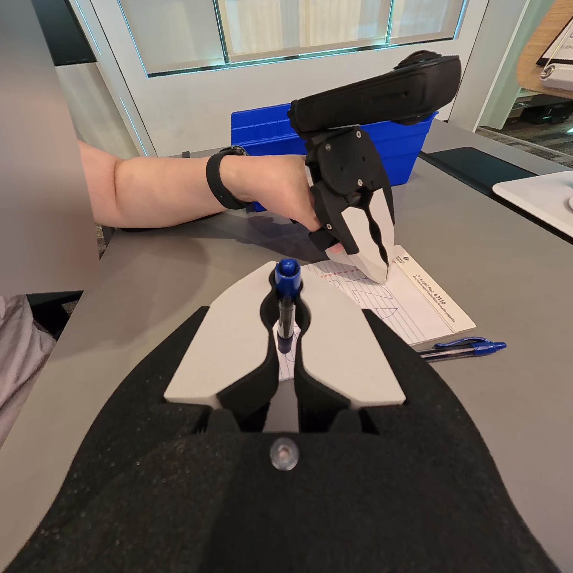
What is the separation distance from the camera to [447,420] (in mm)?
59

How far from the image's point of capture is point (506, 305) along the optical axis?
0.229 m

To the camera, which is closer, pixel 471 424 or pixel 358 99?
pixel 471 424

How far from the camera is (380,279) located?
9.86 inches

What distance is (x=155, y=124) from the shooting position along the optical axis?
2.296 metres

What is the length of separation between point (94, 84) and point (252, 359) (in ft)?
9.382

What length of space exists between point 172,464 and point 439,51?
3659 millimetres

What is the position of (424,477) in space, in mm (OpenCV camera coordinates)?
(26, 36, 46)

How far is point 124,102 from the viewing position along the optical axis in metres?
1.951

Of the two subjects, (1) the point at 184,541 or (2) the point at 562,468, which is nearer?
(1) the point at 184,541

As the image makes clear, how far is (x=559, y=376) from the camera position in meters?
0.182

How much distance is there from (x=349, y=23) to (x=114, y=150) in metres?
2.414

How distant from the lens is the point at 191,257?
324mm

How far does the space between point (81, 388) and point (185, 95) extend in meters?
2.815

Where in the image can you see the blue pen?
[286, 313]

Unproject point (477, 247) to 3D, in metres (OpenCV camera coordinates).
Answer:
(0.227, -0.046, 0.287)

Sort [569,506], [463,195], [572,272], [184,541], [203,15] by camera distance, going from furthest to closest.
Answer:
[203,15] → [463,195] → [572,272] → [569,506] → [184,541]

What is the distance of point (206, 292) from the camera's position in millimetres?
274
